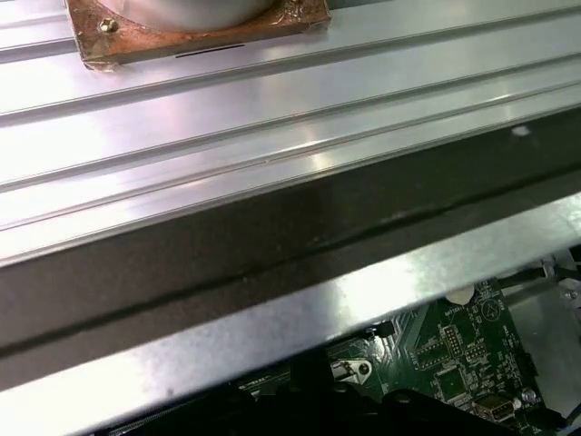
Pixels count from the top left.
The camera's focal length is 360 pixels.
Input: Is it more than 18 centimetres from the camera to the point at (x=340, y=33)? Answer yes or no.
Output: yes
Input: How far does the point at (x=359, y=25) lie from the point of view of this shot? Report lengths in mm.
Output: 247 millimetres or so.
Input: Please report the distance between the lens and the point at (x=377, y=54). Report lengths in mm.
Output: Looks like 247 millimetres.
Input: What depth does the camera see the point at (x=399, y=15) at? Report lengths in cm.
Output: That's 25.3 centimetres.
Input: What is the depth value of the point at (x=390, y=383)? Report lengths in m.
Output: 0.190 metres or so.
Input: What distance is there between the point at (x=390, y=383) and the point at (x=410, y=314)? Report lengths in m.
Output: ~0.038 metres
